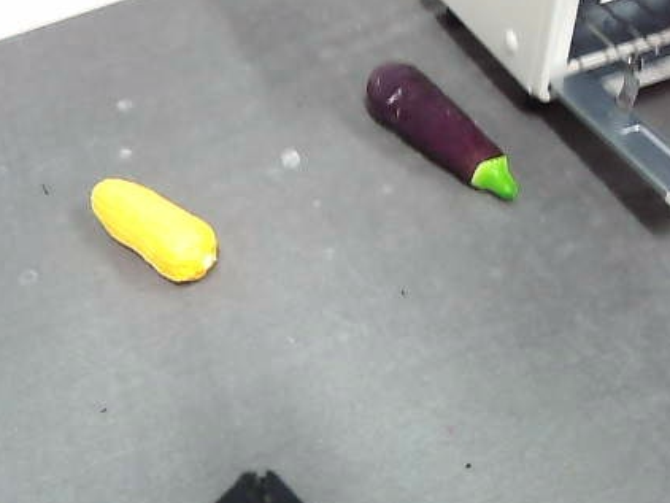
Question: Teleop here, how wide is the fruit so I can set the jaws? Tell me briefly.
Answer: 0.045 metres, roughly.

Question: distance camera the fruit
Tell me briefly.
Answer: Approximately 0.514 metres.

Question: how far is it the fruit at (x=154, y=230) to the eggplant at (x=437, y=127)
Tell me briefly.
Answer: Best guess: 0.226 metres.

